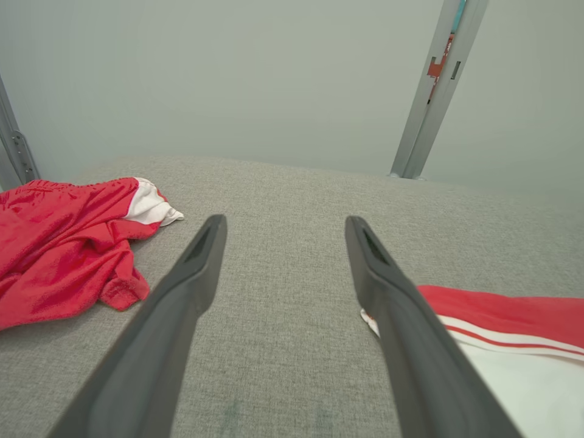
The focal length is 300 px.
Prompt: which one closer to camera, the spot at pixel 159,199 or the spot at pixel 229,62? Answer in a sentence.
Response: Comparing the spot at pixel 159,199 with the spot at pixel 229,62, the nearer to the camera is the spot at pixel 159,199.

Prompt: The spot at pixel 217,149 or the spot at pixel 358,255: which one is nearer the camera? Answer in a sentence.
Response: In this photo, of the spot at pixel 217,149 and the spot at pixel 358,255, the one closer to the camera is the spot at pixel 358,255.

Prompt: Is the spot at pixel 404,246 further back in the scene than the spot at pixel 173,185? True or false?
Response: False.

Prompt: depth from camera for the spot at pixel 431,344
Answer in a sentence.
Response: From the lens, the spot at pixel 431,344 is about 64 millimetres away.

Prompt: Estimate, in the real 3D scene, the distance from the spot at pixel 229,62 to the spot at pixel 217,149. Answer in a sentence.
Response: The straight-line distance between the spot at pixel 229,62 and the spot at pixel 217,149 is 198 millimetres.

